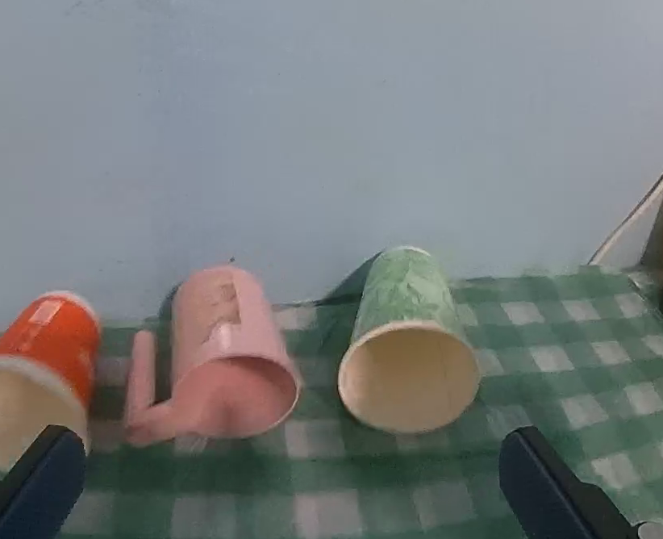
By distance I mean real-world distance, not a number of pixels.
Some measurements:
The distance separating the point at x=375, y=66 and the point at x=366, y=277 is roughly 159 millimeters.
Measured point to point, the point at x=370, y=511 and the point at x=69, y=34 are 338 millimeters apart.
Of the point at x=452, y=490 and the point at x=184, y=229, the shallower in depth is the point at x=452, y=490.
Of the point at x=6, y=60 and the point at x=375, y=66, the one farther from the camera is the point at x=375, y=66.
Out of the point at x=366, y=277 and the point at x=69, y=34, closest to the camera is the point at x=69, y=34.
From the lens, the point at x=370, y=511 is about 263 millimeters away.
